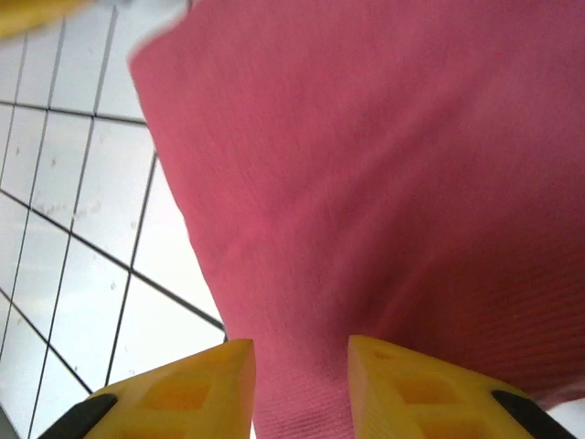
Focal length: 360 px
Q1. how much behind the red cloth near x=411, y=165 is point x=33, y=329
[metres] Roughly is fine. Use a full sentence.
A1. Taking the red cloth near x=411, y=165 as the reference, point x=33, y=329 is farther away by 0.20 m.

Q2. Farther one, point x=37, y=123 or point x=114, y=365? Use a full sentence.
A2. Between point x=37, y=123 and point x=114, y=365, the greater distance from the camera belongs to point x=37, y=123.

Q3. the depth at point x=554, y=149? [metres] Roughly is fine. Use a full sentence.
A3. Point x=554, y=149 has a depth from the camera of 0.11 m.

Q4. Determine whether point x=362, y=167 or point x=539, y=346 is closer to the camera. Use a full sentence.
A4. Between point x=362, y=167 and point x=539, y=346, the one closer to the camera is point x=539, y=346.

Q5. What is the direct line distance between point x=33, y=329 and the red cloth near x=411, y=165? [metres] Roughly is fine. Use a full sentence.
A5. As the crow flies, point x=33, y=329 to the red cloth near x=411, y=165 is 0.37 m.

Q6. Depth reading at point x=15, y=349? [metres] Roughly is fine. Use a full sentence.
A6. The range from the camera to point x=15, y=349 is 0.35 m.

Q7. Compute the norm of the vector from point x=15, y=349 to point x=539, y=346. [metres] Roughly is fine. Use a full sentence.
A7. As the crow flies, point x=15, y=349 to point x=539, y=346 is 0.43 m.

